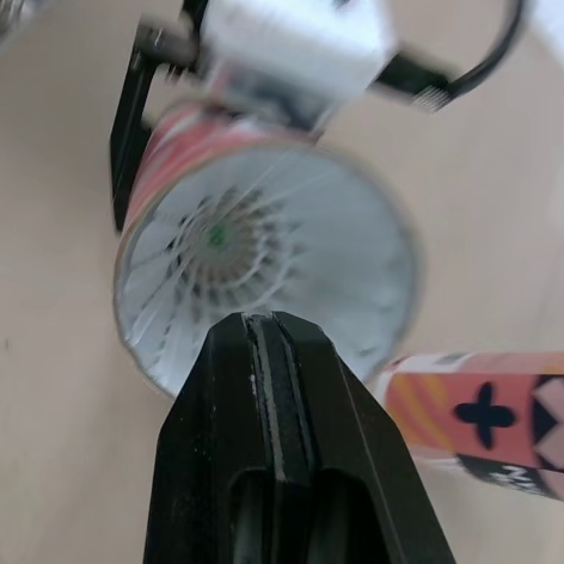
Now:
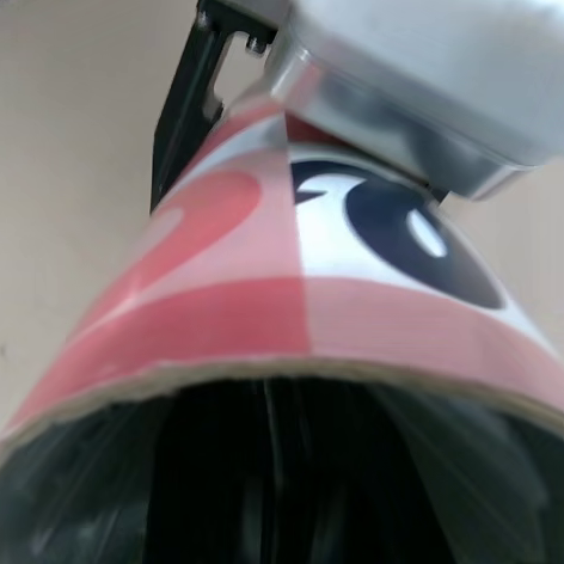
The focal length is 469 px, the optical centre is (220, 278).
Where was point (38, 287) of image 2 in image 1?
[28, 290]
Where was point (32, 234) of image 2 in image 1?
[16, 250]
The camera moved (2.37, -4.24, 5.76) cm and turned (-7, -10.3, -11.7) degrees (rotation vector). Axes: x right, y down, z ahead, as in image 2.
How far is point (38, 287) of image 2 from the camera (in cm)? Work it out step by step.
In image 1: (28, 290)
Lens distortion: small
Without the rotation = (28, 290) rotated by (7, 10.3, 11.7) degrees = (126, 205)
Parallax in x = 126 - 38 = 88 px
Pixels from centre = 126 - 220 = -94 px
Depth = (focal length * move right - pixels from centre * move ahead) / parallax = (469 * 2.37 - (-94) * 5.76) / 88 = (1111.53 - (-541.44)) / 88 = 1652.97 / 88 = 18.8 cm
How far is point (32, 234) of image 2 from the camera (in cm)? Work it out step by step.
In image 1: (16, 250)
Lens distortion: small
Without the rotation = (16, 250) rotated by (7, 10.3, 11.7) degrees = (122, 164)
Parallax in x = 122 - 32 = 90 px
Pixels from centre = 122 - 220 = -98 px
Depth = (focal length * move right - pixels from centre * move ahead) / parallax = (469 * 2.37 - (-98) * 5.76) / 90 = (1111.53 - (-564.48)) / 90 = 1676.01 / 90 = 18.6 cm
